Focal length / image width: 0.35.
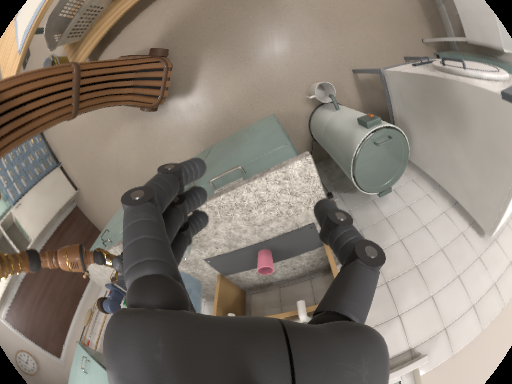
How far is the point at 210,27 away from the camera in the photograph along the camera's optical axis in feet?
2.687

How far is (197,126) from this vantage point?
1.232 m

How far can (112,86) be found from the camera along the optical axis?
0.580 m

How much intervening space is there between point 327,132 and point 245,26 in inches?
35.20

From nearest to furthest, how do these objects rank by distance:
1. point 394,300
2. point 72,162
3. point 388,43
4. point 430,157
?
point 394,300 → point 430,157 → point 388,43 → point 72,162

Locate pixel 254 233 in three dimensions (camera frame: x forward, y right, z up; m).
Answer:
(0.569, -0.005, -0.134)

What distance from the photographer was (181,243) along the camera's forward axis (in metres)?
0.113

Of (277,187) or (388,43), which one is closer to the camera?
(277,187)

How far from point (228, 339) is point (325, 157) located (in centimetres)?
150.2

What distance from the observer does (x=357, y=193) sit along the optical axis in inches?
37.70

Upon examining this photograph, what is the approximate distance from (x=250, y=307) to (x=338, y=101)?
143.0cm

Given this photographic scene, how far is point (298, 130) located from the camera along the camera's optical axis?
1.259 m

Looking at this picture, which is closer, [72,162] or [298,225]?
[298,225]

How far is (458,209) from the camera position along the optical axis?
47.5cm

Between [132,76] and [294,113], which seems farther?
[294,113]

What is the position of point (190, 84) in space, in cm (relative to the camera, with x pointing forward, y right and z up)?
(105.1, -46.0, 75.5)

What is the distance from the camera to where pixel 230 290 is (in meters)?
0.716

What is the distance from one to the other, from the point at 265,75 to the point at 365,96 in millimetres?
784

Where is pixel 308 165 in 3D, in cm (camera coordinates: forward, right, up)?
(43.5, 13.2, 6.6)

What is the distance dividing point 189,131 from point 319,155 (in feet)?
3.403

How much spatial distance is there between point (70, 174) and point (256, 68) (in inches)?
96.64

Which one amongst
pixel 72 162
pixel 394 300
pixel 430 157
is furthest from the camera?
pixel 72 162

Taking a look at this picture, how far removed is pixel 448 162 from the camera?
48.6 cm
